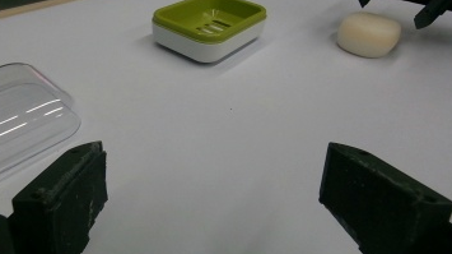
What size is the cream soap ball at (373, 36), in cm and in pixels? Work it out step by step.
Actual size ≈ 6.8 cm
Opposite edges: (340, 25), (395, 44)
Size in the image = √((395 − 340)² + (44 − 25)²) = 58 px
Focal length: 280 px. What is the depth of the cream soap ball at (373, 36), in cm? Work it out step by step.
Depth = focal length × actual size ÷ size in the image = 280 × 6.8 ÷ 58 = 32.8 cm
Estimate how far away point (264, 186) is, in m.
0.196
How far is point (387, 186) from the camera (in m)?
0.072
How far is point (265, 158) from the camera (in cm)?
21.5
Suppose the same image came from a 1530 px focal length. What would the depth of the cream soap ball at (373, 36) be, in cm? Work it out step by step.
Depth = focal length × actual size ÷ size in the image = 1530 × 6.8 ÷ 58 = 179.4 cm
